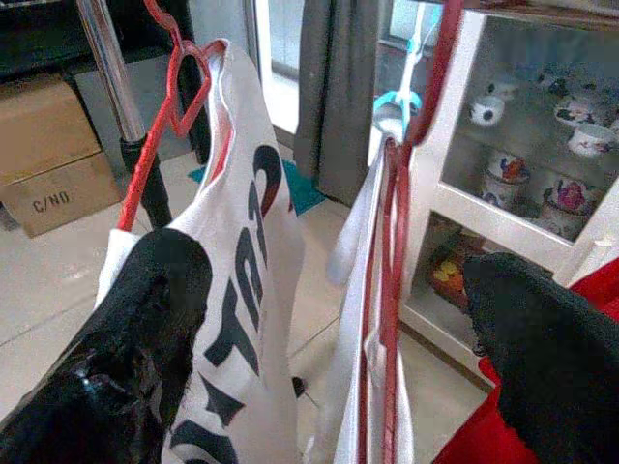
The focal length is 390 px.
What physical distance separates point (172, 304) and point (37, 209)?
1.505 metres

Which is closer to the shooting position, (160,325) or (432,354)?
(160,325)

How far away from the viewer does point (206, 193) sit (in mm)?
208

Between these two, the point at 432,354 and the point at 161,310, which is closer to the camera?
the point at 161,310

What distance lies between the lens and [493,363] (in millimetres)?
87

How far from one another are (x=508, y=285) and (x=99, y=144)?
1.625 metres

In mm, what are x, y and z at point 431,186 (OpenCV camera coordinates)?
(241, -86, 761)

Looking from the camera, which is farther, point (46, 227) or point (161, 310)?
point (46, 227)

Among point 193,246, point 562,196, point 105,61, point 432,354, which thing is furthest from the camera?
point 432,354

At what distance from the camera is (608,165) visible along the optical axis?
0.604 meters

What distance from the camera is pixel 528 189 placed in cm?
72.0

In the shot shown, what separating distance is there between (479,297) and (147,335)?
0.243ft

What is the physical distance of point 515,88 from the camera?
64.8 cm

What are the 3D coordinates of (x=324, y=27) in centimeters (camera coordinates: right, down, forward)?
(4.3, -52.6, 101.4)

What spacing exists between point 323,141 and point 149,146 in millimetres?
1056

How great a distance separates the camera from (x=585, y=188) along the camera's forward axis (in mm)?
639

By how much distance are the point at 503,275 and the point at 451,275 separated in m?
0.984

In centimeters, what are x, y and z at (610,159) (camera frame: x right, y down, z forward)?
(46.7, -10.9, 60.1)

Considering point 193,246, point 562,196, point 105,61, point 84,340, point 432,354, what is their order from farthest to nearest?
point 432,354 → point 562,196 → point 105,61 → point 193,246 → point 84,340

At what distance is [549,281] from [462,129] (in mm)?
667

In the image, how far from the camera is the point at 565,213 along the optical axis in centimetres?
66.9

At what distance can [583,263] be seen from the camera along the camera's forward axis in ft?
1.963

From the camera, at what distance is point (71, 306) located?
1.122 m
